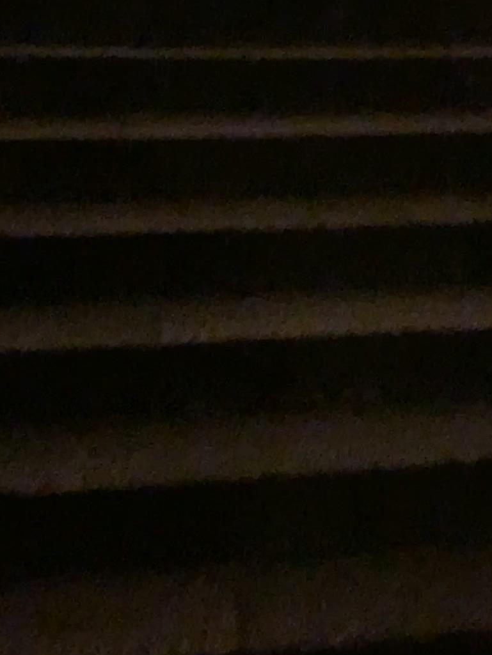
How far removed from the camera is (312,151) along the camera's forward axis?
260cm

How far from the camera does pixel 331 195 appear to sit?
8.07 feet

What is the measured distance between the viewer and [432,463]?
1938 millimetres

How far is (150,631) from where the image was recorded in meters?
1.73

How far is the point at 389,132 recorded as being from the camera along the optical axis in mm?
2667

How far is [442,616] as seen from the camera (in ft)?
5.80

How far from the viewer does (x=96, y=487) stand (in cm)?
189

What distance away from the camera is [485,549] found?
192 cm

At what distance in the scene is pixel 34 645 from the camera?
169 centimetres
